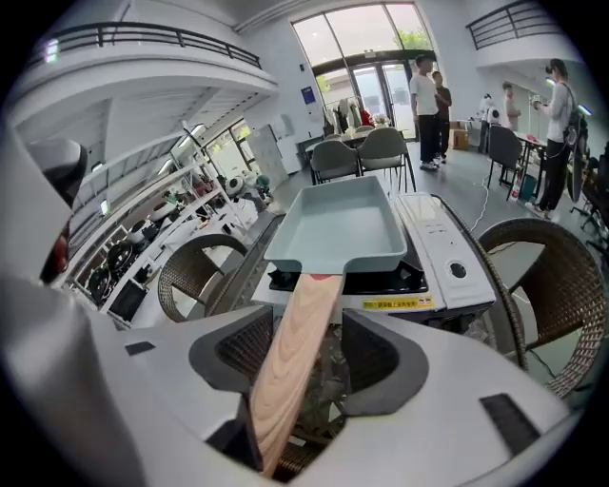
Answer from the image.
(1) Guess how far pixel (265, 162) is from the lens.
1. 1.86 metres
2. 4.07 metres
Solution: 2. 4.07 metres
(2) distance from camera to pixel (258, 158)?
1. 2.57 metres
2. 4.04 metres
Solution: 2. 4.04 metres
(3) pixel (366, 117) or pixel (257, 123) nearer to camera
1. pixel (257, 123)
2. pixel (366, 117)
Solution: 2. pixel (366, 117)
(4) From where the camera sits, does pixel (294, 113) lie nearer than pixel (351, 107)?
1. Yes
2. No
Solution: 2. No
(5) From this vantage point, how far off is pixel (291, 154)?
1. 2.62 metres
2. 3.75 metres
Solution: 2. 3.75 metres
